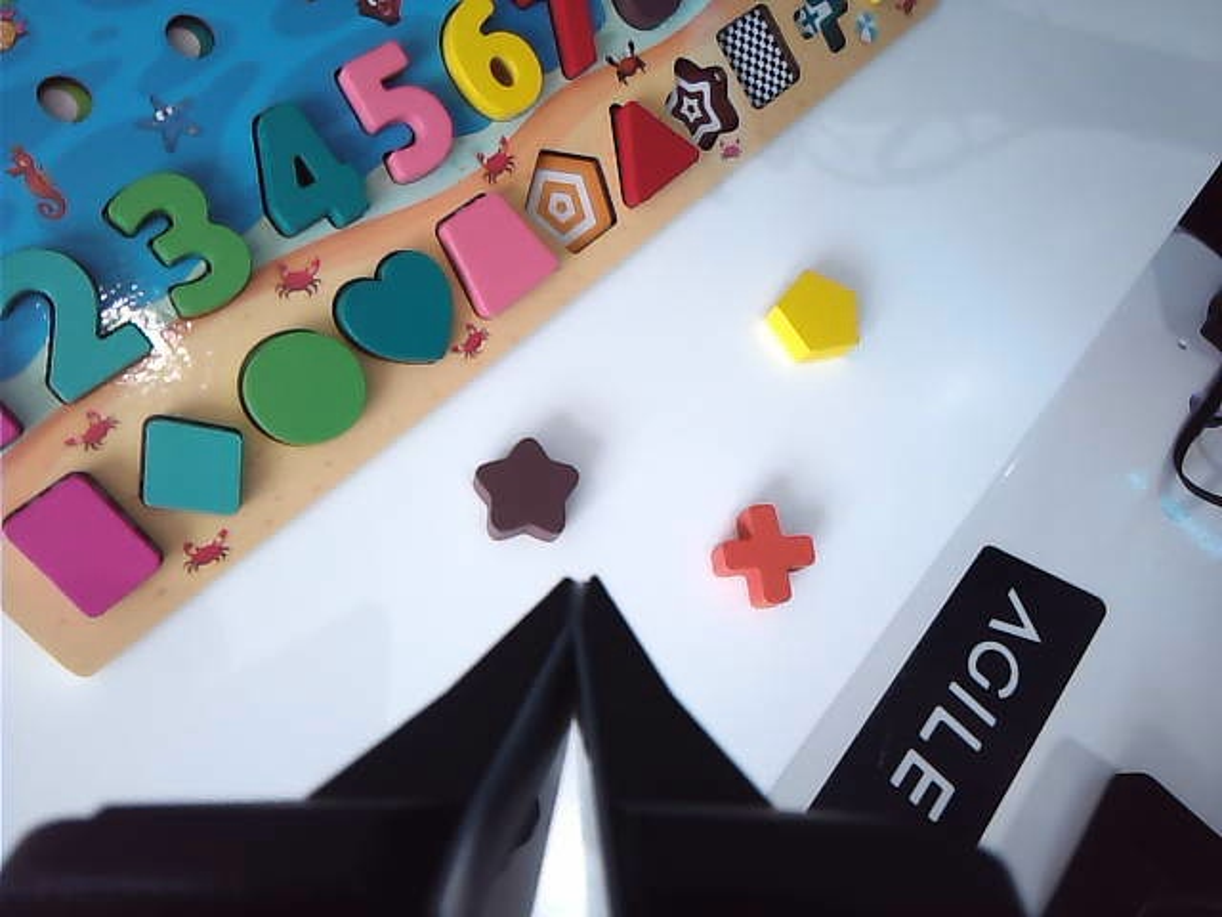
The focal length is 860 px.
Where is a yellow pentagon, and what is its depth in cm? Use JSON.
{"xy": [812, 319], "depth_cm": 32.8}
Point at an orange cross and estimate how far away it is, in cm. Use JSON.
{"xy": [760, 554], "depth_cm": 29.1}
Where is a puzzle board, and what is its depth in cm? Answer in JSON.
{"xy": [142, 516], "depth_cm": 24.0}
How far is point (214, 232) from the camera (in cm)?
24.4
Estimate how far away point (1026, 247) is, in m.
0.386
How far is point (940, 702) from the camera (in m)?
0.346
